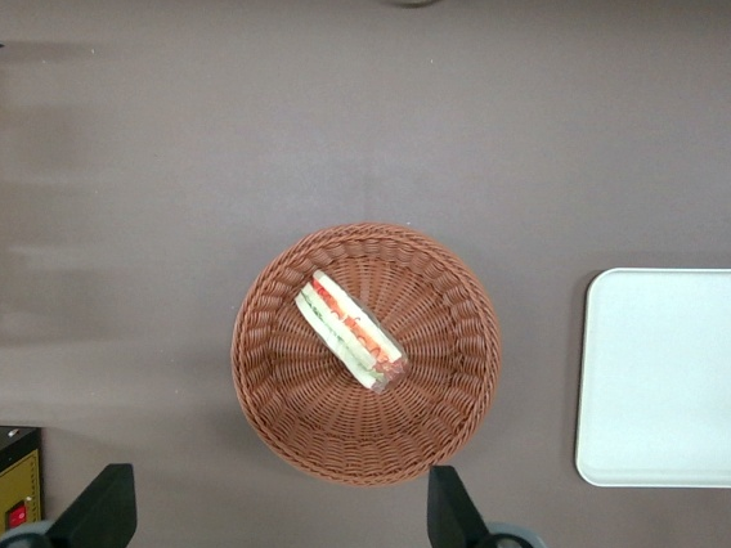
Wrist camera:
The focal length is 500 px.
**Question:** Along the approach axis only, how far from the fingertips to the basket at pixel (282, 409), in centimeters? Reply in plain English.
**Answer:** Along the gripper's pointing direction, the basket at pixel (282, 409) lies ahead of the fingertips by 40.7 cm.

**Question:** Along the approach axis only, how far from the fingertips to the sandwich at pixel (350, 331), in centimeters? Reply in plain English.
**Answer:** Along the gripper's pointing direction, the sandwich at pixel (350, 331) lies ahead of the fingertips by 33.3 cm.

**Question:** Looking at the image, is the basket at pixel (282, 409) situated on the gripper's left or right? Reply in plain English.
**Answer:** To line up with the basket at pixel (282, 409), the gripper must shift left.

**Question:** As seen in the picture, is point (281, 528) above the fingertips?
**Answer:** No.

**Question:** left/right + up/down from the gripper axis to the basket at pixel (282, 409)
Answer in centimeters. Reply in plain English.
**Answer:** The sideways and vertical offset from the gripper's axis to the basket at pixel (282, 409) is 3.3 cm to the left and 13.0 cm down.

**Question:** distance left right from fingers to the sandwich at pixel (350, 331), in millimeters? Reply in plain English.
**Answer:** To line the gripper up with the sandwich at pixel (350, 331), it needs to move 42 mm to the right.

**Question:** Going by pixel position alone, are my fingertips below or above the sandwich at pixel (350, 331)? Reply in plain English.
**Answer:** In the photo, the fingertips are below the sandwich at pixel (350, 331).

